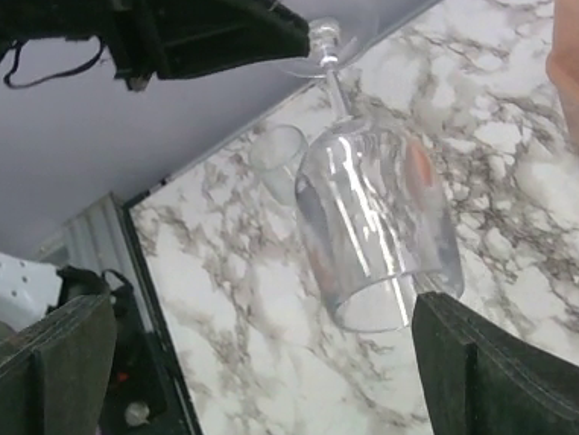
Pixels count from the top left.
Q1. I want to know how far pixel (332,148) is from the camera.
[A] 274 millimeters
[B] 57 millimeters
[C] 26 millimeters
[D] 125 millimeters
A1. A

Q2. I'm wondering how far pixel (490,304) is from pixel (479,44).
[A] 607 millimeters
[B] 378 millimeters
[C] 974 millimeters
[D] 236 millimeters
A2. B

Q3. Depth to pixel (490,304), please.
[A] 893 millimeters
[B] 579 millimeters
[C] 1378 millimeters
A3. B

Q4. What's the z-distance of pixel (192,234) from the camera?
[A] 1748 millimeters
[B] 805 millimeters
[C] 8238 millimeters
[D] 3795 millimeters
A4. B

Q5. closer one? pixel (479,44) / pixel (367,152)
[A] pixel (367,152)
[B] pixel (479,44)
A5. A

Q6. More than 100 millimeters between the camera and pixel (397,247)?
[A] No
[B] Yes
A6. B

